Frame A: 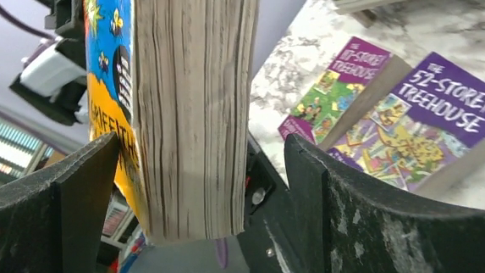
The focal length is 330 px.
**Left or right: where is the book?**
right

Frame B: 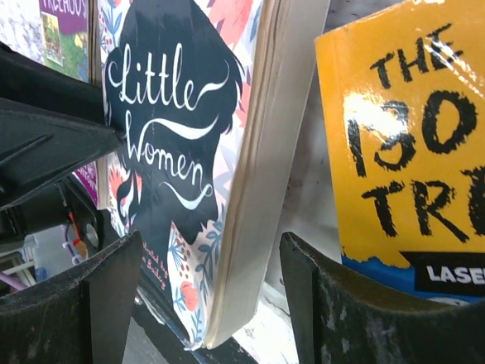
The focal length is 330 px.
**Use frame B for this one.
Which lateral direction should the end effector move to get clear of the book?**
left

